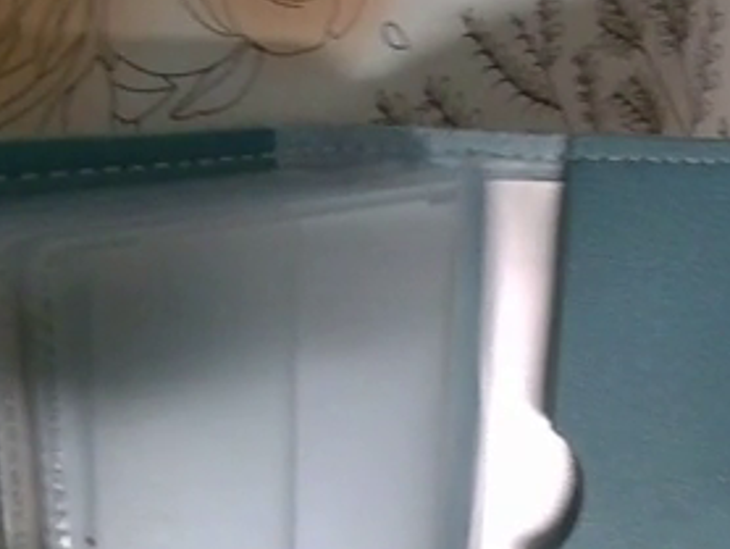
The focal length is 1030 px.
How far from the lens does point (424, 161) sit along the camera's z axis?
132 mm

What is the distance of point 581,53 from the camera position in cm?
16.5

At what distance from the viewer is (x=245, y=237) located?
10.5cm

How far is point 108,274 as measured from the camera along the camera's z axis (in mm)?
97

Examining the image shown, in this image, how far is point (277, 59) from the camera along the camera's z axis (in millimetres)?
128

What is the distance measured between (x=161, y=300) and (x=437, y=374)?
3.7cm

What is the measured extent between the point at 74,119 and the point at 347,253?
3.2 cm

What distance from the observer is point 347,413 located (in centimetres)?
11.5

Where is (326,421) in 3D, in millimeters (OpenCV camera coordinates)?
(-4, 16, 114)

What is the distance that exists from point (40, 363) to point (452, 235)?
0.049 metres

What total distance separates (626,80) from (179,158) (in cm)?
8.8

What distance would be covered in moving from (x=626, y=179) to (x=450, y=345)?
0.034m

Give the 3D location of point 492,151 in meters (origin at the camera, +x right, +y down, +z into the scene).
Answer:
(0.017, -0.016, 0.134)

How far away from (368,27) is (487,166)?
0.023 m

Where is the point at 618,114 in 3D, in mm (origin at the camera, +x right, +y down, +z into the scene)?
(43, -27, 174)

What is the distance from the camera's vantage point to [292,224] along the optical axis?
10.8 centimetres

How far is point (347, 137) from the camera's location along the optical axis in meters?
0.133

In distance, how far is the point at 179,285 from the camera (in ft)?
0.333
